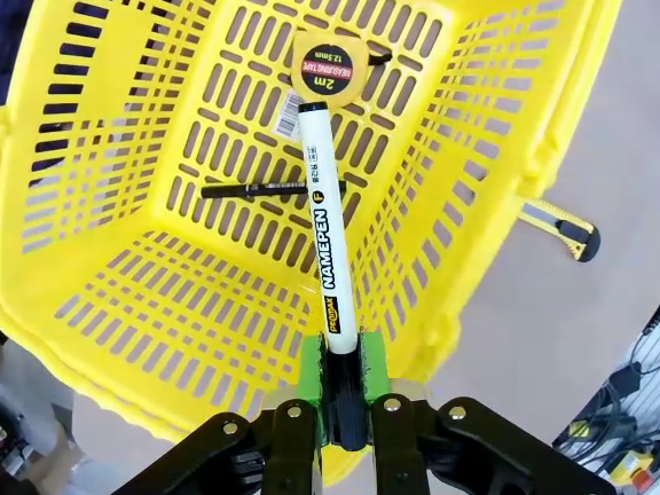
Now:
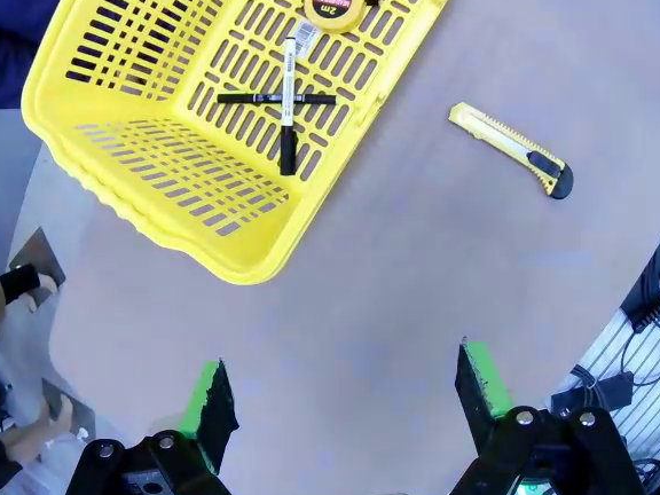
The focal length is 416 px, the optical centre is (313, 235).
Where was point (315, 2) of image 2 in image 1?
[306, 73]
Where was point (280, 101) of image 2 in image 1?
[278, 193]
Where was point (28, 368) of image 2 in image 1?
[35, 396]
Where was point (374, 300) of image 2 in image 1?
hidden
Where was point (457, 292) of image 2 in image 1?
[486, 360]
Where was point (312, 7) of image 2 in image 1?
[302, 80]
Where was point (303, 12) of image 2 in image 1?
[288, 80]
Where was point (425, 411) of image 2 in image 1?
hidden
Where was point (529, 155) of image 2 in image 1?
[559, 224]
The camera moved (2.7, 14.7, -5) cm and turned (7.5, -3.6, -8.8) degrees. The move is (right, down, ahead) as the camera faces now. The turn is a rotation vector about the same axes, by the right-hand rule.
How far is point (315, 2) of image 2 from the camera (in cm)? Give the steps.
Match in image 1: (306, 73)
Lens distortion: too large to triangulate
Depth ≈ 36.3 cm
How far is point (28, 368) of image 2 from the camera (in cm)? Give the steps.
Match in image 1: (35, 396)
Lens distortion: too large to triangulate
Depth ≈ 178.9 cm
